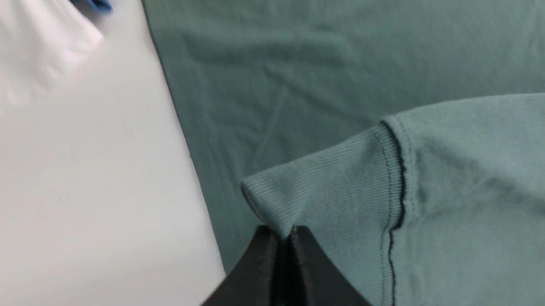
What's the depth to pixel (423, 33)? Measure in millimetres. Close to 305 mm.
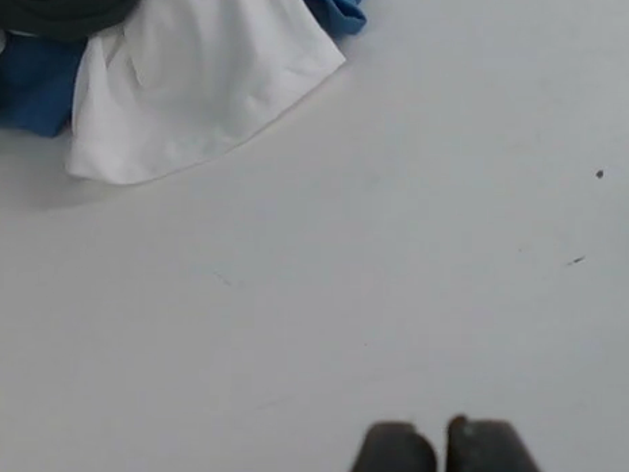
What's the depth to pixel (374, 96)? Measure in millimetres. Close to 581 mm.
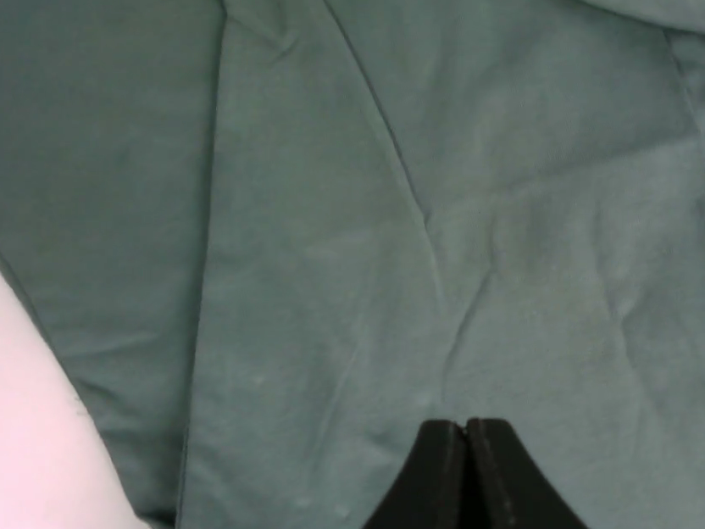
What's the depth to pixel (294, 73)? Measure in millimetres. Close to 279 mm.
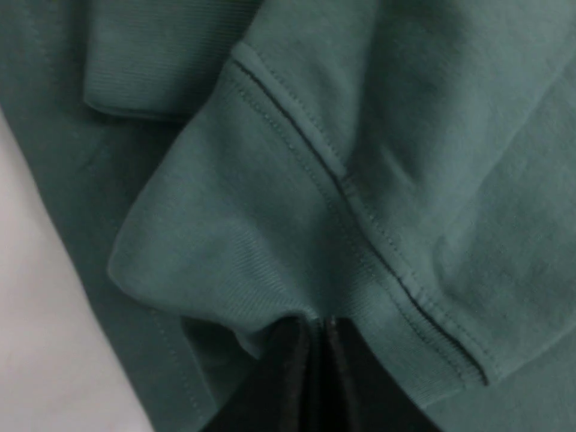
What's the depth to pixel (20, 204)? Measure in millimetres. Close to 141 mm.
